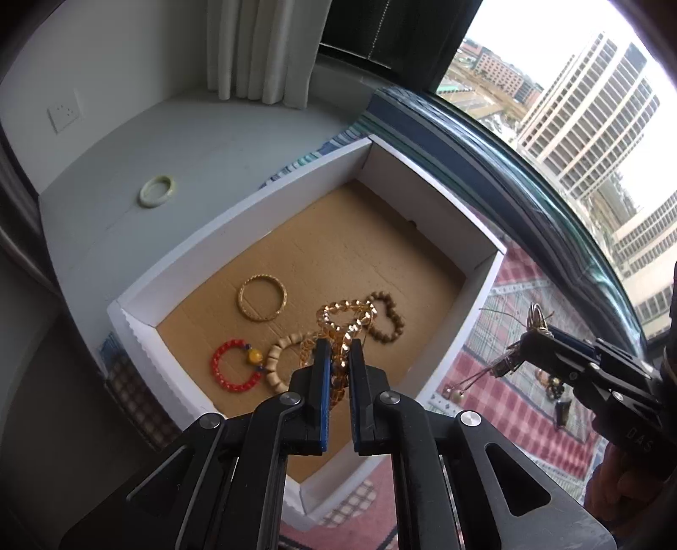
**How far apart, point to point, are the grey ledge at (202, 138) and the spot at pixel (361, 58)?**
504 mm.

**Ranking the grey ledge at (202, 138) and the spot at pixel (299, 336) by distance from the camera, which comes out farther?**
The grey ledge at (202, 138).

**Depth of the spot at pixel (433, 317) from the viewer?**
393 mm.

**What depth does the camera see the spot at pixel (414, 364) at?**
351 mm.

